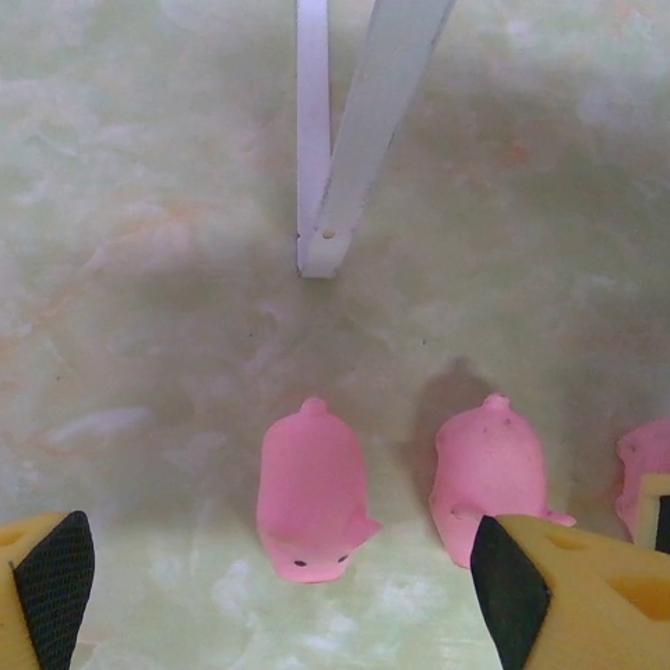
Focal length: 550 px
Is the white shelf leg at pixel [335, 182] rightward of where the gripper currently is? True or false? True.
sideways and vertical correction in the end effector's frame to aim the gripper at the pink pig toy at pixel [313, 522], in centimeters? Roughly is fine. 1cm right, 4cm down.
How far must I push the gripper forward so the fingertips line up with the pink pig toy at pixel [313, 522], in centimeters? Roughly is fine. 3cm.
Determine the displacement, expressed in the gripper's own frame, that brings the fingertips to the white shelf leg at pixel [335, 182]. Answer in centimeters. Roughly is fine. 1cm right, 4cm up, 6cm forward.
